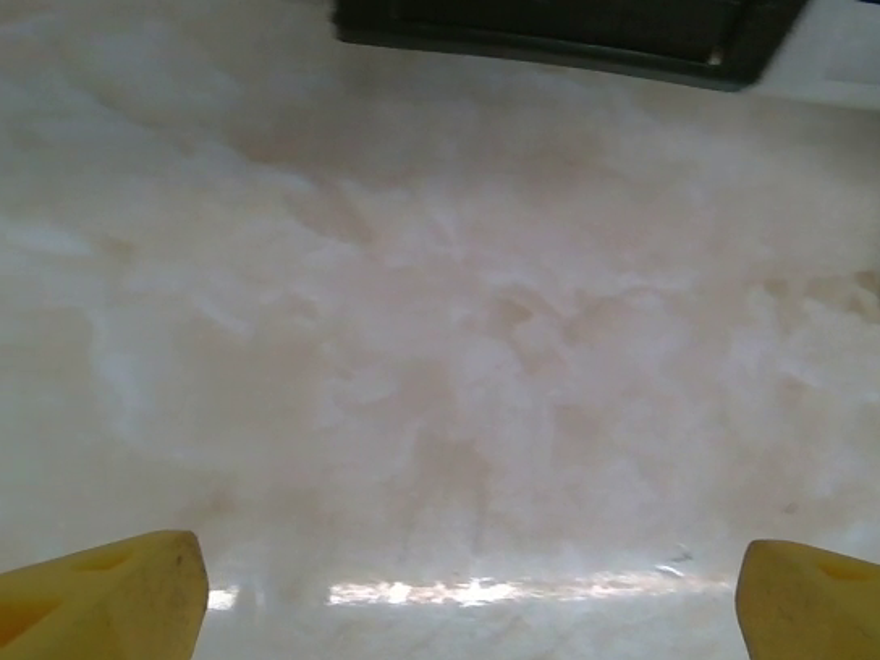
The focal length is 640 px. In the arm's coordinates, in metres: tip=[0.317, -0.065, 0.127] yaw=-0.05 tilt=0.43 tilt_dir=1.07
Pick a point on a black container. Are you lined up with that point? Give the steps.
Black container: pixel (576, 15)
Going straight down, the gripper lands at: (402, 415)
Offset right in the image ~ 0.040 m
Offset up in the image ~ 0.112 m
Image right, in the arm's axes = (cos(yaw), sin(yaw)) = (cos(-0.05), sin(-0.05)) = (0.999, -0.050)
Image up, in the arm's axes = (-sin(yaw), cos(yaw)) = (0.050, 0.999)
Move = offset right * image right + offset up * image up = 0.040 * (0.999, -0.050) + 0.112 * (0.050, 0.999) = (0.046, 0.110) m
Goal = tip + move = (0.317, -0.065) + (0.046, 0.110) = (0.363, 0.045) m
Distance to move = sqrt(0.046**2 + 0.110**2) = 0.119 m
Lined up (within 0.02 m)? 0.119 >= 0.02, so no
